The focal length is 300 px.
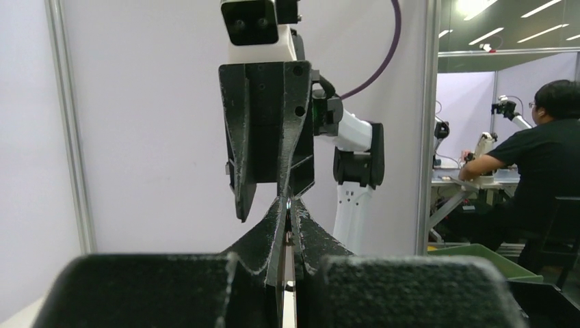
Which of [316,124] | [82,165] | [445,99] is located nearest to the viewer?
[316,124]

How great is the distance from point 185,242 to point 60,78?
58.5 centimetres

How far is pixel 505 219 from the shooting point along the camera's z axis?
1.77 meters

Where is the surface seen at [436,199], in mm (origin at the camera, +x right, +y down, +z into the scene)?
(1081, 244, 2231)

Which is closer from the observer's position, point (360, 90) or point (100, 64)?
point (360, 90)

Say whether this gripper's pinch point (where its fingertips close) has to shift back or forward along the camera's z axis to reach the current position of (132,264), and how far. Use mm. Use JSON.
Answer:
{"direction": "back", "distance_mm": 116}

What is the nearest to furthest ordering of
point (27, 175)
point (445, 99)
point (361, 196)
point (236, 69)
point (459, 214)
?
point (236, 69), point (361, 196), point (27, 175), point (459, 214), point (445, 99)

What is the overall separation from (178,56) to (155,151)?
0.907 ft

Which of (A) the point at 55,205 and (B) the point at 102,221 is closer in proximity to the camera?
(A) the point at 55,205

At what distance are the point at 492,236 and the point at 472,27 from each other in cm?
228.8

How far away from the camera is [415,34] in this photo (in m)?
0.73

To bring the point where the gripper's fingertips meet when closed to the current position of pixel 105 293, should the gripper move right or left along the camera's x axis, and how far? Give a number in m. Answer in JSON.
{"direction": "left", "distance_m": 0.018}

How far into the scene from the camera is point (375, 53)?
748 mm

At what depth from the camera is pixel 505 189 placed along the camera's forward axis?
183.0cm

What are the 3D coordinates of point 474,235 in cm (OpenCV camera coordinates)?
(130.2, 49.4, 211.7)

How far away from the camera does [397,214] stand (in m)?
0.83

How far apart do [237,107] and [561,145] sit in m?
1.78

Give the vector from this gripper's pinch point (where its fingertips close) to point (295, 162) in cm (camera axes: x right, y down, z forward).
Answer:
(0.3, -2.2, 9.2)

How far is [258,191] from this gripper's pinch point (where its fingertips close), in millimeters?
732

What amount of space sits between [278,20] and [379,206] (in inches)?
26.87

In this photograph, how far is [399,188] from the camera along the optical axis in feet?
2.69

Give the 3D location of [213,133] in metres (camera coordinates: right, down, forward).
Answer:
(-0.226, -0.094, 0.839)

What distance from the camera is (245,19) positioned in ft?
0.77

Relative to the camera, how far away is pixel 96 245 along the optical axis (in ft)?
3.06

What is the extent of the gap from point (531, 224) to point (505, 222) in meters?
0.17

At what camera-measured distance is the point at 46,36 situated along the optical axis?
790mm

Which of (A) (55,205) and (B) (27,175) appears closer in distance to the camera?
(B) (27,175)
